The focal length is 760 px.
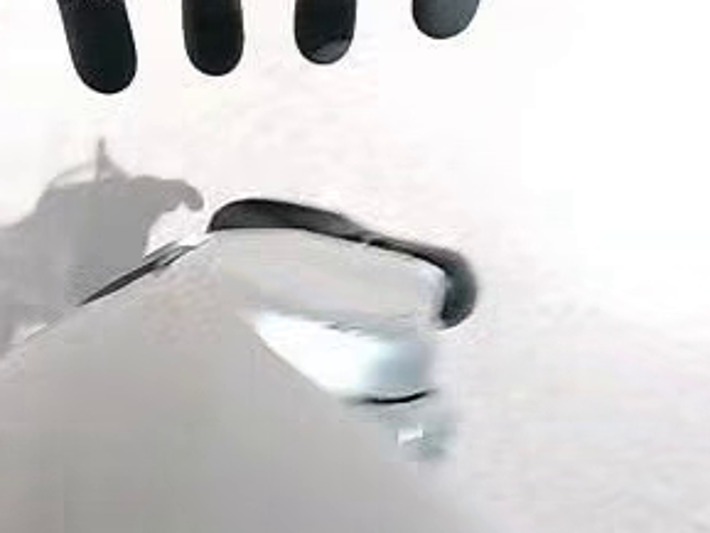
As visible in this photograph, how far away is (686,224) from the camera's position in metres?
0.51

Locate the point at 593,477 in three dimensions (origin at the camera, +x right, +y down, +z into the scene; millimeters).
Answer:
(161, 144, 541)

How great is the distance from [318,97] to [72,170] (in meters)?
0.20

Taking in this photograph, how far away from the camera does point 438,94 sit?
525 mm

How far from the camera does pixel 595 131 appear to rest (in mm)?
513

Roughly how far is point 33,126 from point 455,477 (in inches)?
16.29

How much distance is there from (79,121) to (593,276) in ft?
1.29

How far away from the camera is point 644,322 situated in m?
0.53

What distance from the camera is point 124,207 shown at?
22.29 inches

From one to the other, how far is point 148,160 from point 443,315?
0.25m

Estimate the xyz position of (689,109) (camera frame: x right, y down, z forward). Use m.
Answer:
(0.213, -0.101, 0.503)

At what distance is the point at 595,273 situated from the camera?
20.72 inches

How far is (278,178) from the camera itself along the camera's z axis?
0.55 metres

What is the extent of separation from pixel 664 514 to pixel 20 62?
57.0 cm

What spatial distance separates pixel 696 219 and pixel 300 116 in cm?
27.2

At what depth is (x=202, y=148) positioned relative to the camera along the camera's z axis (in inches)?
21.77

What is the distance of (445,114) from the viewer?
526mm

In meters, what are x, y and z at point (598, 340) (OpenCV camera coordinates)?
(0.163, 0.050, 0.533)
